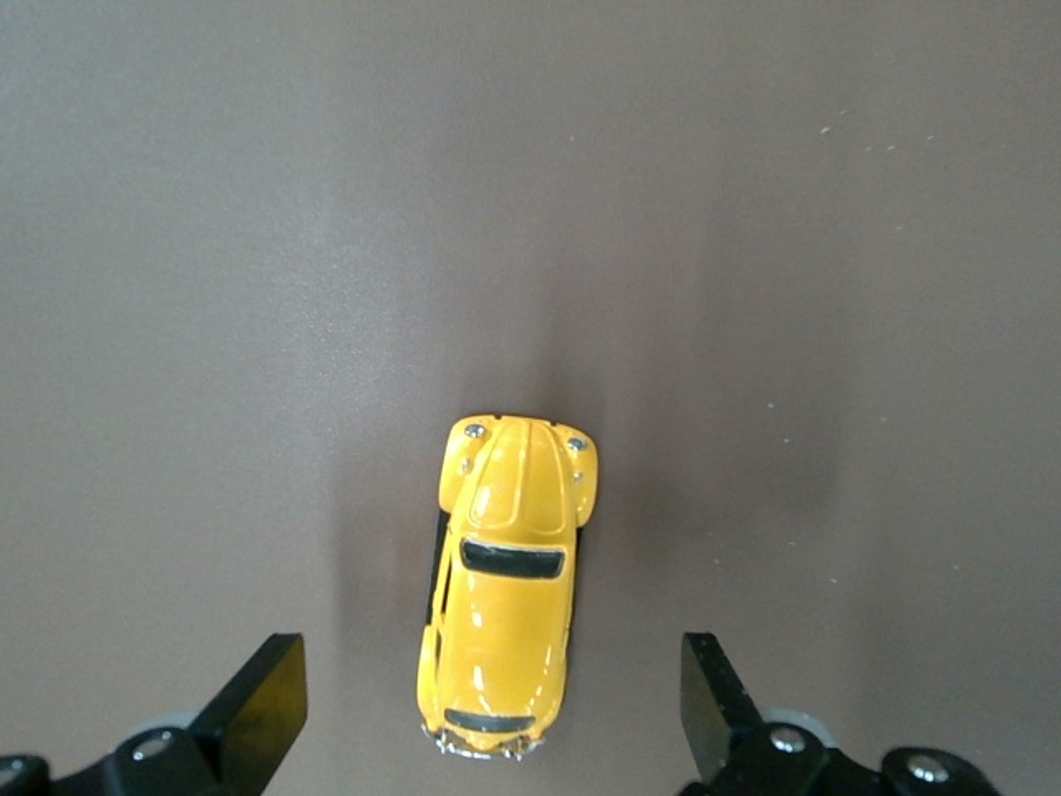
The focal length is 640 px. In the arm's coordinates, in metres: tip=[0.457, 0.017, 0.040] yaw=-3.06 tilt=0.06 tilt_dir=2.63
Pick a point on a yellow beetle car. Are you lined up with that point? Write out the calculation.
Yellow beetle car: pixel (518, 485)
Where the gripper would land: (495, 622)
Error right in the image: about 0.007 m
Error up in the image: about 0.037 m
Image right, in the arm's axes = (cos(yaw), sin(yaw)) = (cos(-3.06), sin(-3.06)) = (-0.997, -0.082)
Image up, in the arm's axes = (-sin(yaw), cos(yaw)) = (0.082, -0.997)
Move = error right * image right + error up * image up = 0.007 * (-0.997, -0.082) + 0.037 * (0.082, -0.997) = (-0.004, -0.037) m
New position = tip + move = (0.457, 0.017) + (-0.004, -0.037) = (0.453, -0.020) m
Distance to move = sqrt((-0.004)^2 + (-0.037)^2) = 0.037 m
Lined up (within 0.02 m)? 0.037 >= 0.02, so no
